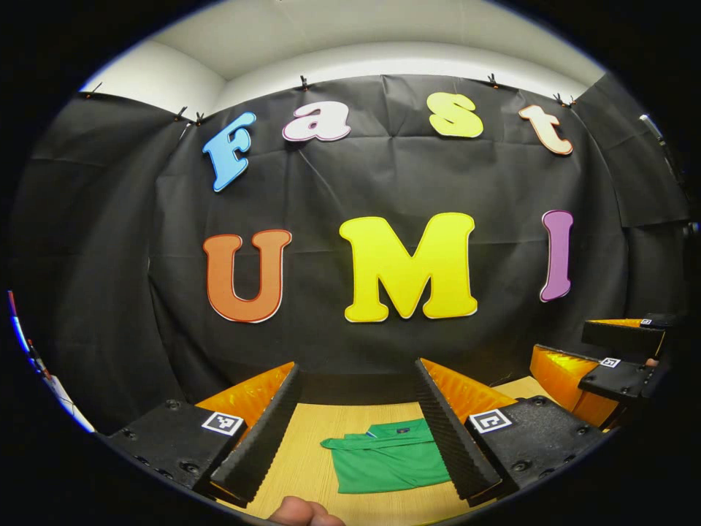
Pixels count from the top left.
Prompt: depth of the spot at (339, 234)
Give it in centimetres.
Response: 58.4cm

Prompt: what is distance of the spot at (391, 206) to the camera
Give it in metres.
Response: 0.573m

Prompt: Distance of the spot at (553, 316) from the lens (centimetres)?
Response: 45.0cm

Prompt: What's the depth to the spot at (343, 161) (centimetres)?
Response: 59.9cm

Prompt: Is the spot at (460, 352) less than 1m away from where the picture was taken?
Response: yes

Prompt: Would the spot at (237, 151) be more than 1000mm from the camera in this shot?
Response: no

